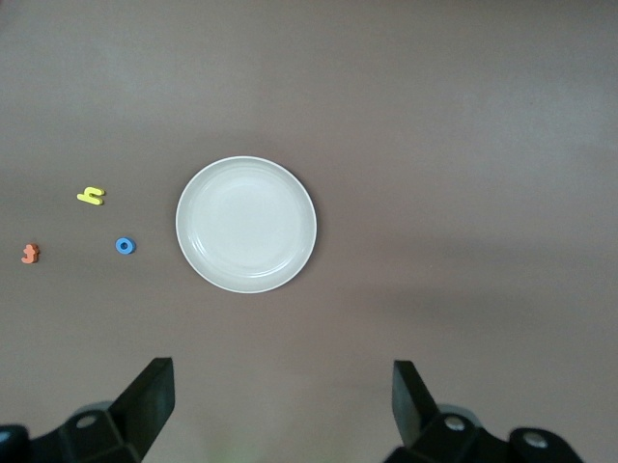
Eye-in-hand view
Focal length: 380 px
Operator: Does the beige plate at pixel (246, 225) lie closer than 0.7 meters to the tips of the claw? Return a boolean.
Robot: true
